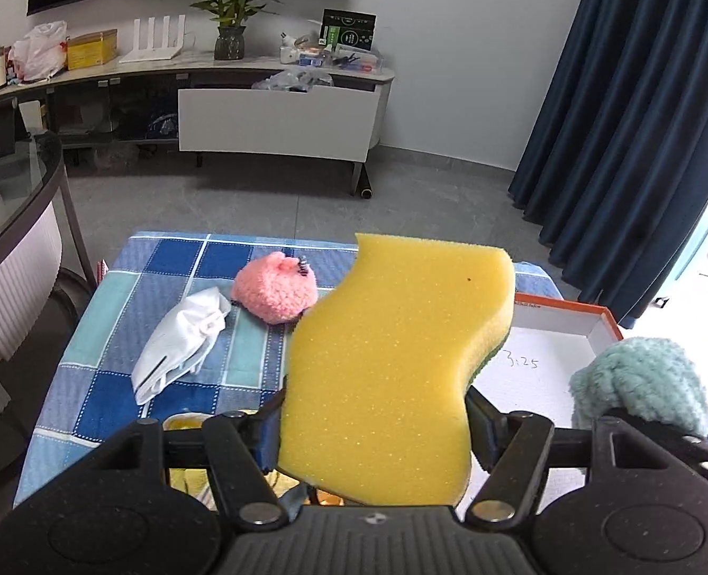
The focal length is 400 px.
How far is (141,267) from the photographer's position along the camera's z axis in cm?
40.1

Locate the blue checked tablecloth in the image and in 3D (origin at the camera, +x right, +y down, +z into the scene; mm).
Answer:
[115,314], at (-240, 24, 342)

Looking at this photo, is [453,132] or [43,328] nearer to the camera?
[43,328]

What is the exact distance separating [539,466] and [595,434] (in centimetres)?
2.3

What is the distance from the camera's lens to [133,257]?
0.41 m

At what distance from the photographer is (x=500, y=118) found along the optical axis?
1.53 meters

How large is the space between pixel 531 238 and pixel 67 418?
1.50 metres

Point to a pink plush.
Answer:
(273, 288)

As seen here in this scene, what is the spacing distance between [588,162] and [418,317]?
131.6 cm

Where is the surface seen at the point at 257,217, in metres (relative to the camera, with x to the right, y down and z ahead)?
(-0.302, -0.220, 1.195)

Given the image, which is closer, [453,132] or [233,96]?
[233,96]

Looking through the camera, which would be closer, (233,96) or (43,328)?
(43,328)

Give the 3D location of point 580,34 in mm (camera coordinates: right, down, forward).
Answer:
(818, -961, 1060)

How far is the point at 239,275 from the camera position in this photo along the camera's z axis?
1.153 feet

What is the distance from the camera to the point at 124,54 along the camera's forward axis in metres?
1.16

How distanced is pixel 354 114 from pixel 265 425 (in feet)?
3.65

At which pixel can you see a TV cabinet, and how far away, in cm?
(273, 119), 105.7 cm

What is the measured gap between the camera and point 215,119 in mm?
1033

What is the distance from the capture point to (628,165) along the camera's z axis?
0.91 metres

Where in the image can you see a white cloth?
[178,345]

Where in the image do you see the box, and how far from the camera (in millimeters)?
(565, 309), 397 millimeters

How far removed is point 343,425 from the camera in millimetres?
110
